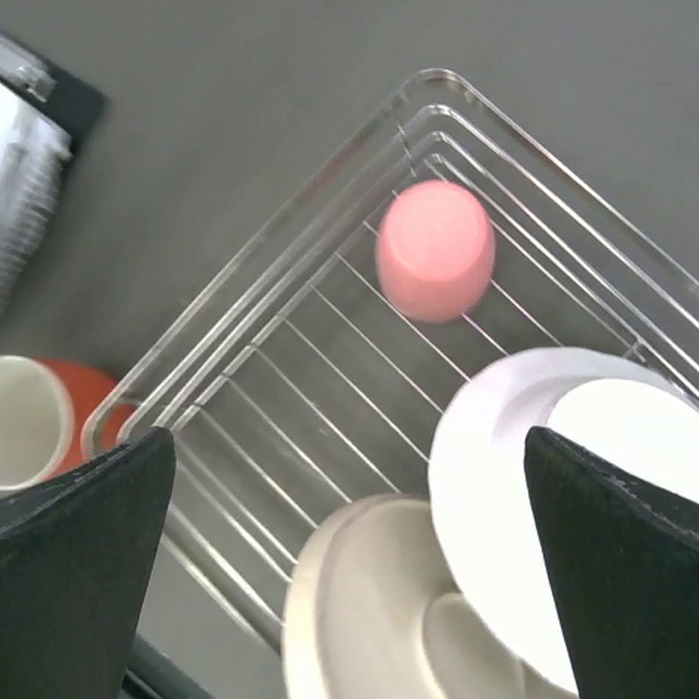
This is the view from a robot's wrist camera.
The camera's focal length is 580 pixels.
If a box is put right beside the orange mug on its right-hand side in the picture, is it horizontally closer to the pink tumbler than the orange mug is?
yes

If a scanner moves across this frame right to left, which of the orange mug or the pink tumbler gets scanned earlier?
the pink tumbler

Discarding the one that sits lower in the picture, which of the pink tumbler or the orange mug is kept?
the pink tumbler

